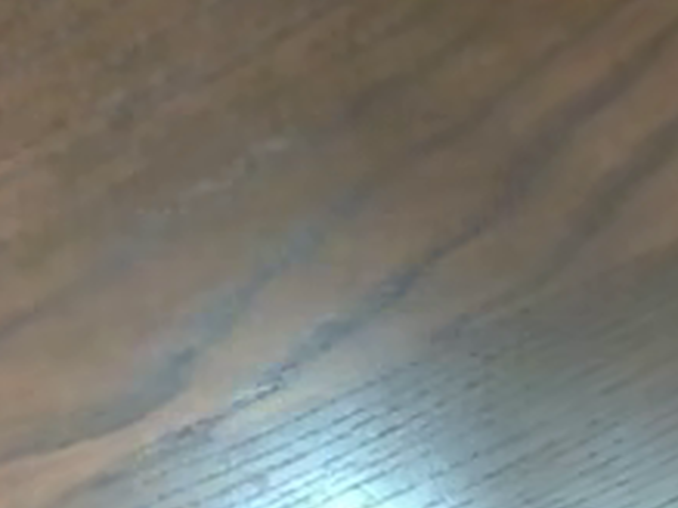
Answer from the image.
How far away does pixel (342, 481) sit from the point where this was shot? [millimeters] 283mm
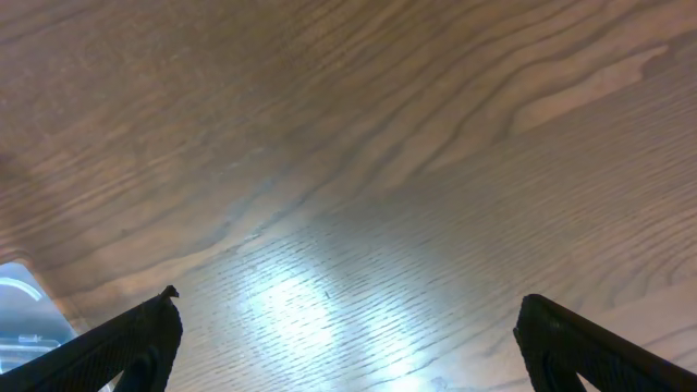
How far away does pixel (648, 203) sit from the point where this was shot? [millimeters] 279mm
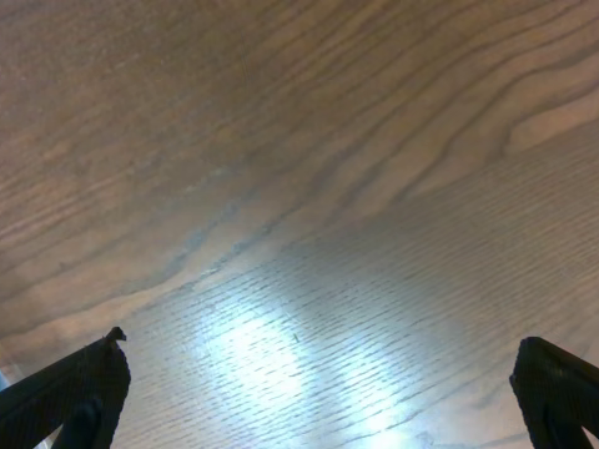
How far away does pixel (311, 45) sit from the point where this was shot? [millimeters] 237mm
